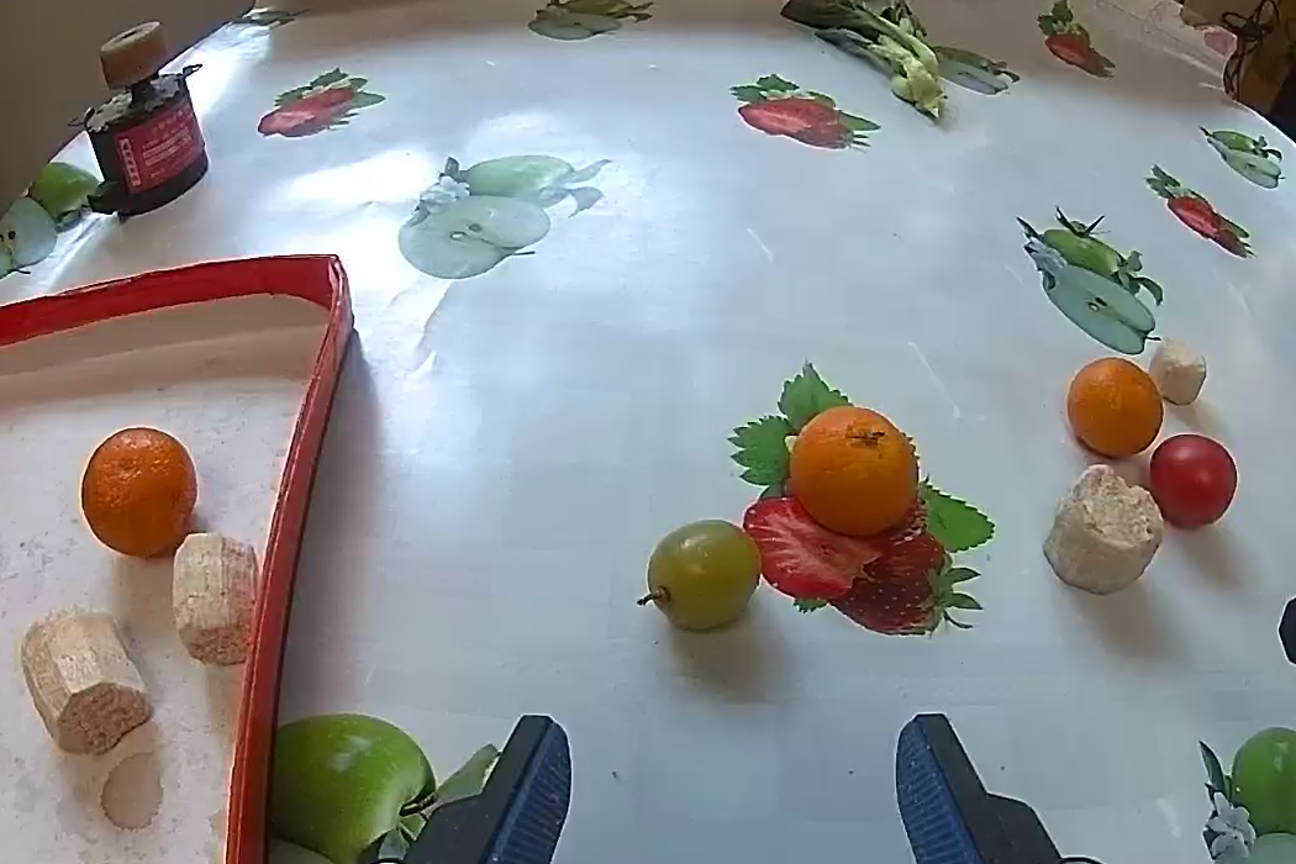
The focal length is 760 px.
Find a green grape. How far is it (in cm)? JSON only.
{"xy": [702, 575], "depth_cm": 17.8}
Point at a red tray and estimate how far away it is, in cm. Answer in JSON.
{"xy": [289, 517], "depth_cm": 16.8}
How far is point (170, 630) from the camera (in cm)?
16.5
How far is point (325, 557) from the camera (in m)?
0.188
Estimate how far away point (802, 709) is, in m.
0.184
